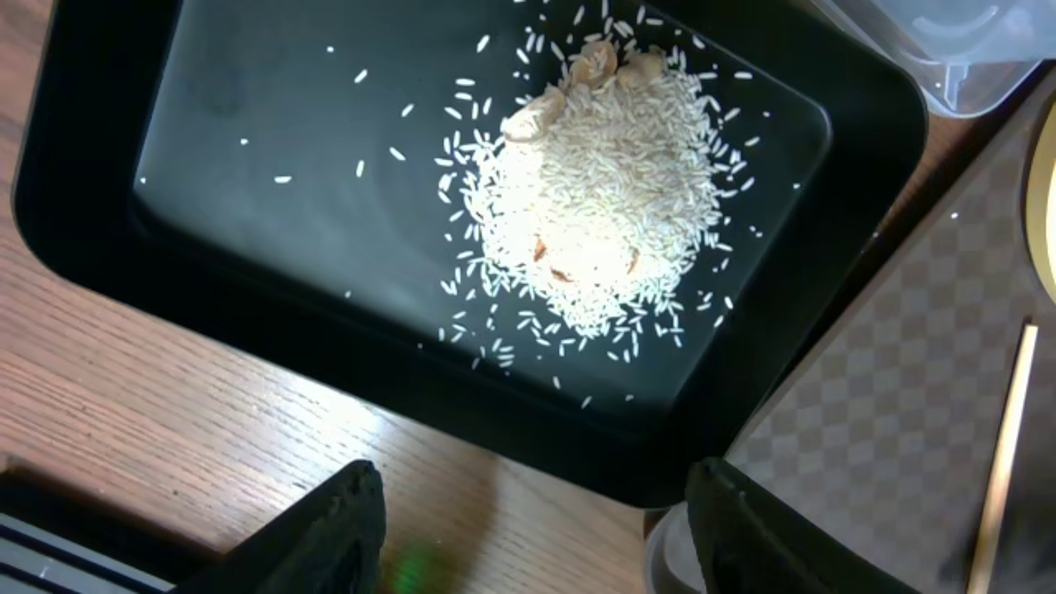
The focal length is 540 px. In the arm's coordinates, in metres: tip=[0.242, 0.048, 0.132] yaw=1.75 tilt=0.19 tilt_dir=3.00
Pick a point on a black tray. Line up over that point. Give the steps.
Black tray: at (233, 253)
Going straight down, the gripper lands at: (510, 287)
Error right in the image ≈ -0.116 m
Error up in the image ≈ 0.015 m
Image right, in the arm's axes = (cos(yaw), sin(yaw)) = (cos(1.75), sin(1.75)) = (-0.178, 0.984)
Image up, in the arm's axes = (-sin(yaw), cos(yaw)) = (-0.984, -0.178)
Move = error right · image right + error up · image up = -0.116 · (-0.178, 0.984) + 0.015 · (-0.984, -0.178) = (0.006, -0.117) m
New position = tip + move = (0.242, 0.048) + (0.006, -0.117) = (0.248, -0.069) m
Length of the move = √(0.006² + (-0.117)²) = 0.117 m
Already lined up (within 0.02 m)? 0.117 ≥ 0.02, so no
